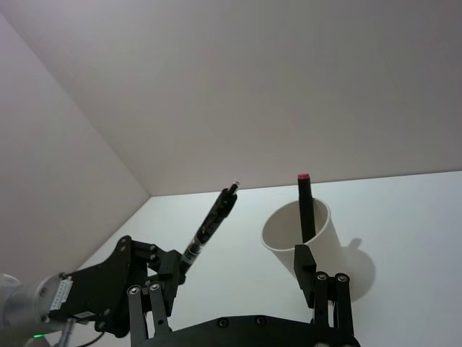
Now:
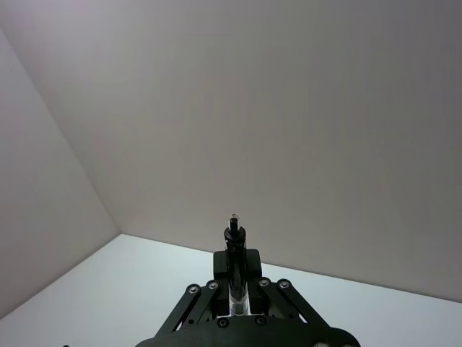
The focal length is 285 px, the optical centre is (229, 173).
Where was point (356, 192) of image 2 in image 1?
[360, 95]
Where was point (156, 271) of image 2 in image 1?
[190, 217]
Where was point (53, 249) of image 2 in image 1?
[94, 217]
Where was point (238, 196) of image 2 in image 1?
[255, 129]
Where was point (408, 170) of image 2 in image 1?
[401, 62]
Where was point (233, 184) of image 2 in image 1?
[249, 118]
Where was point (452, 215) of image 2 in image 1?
[444, 93]
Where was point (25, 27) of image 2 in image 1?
out of view
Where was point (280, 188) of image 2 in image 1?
[292, 109]
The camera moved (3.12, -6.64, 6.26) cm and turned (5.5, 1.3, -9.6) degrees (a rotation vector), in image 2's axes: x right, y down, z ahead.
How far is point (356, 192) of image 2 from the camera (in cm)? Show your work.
Match in image 1: (360, 95)
Lens distortion: small
Corrected for the turn = (360, 95) rotated by (-5.5, -1.3, 9.6) degrees = (359, 146)
Shift in y = 146 − 192 = -46 px
Pixels from centre = 146 − 173 = -27 px
Depth = (focal length × move down − pixels from centre × move ahead) / shift = (285 × (-6.64) − (-27) × 6.26) / (-46) = (-1892.4 − (-169.02)) / (-46) = -1723.38 / (-46) = 37.5 cm
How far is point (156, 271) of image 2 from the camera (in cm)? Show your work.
Match in image 1: (190, 217)
Lens distortion: small
Corrected for the turn = (190, 217) rotated by (-5.5, -1.3, 9.6) degrees = (173, 238)
Shift in y = 238 − 271 = -33 px
Pixels from centre = 238 − 173 = 65 px
Depth = (focal length × move down − pixels from centre × move ahead) / shift = (285 × (-6.64) − 65 × 6.26) / (-33) = (-1892.4 − 406.9) / (-33) = -2299.3 / (-33) = 69.7 cm
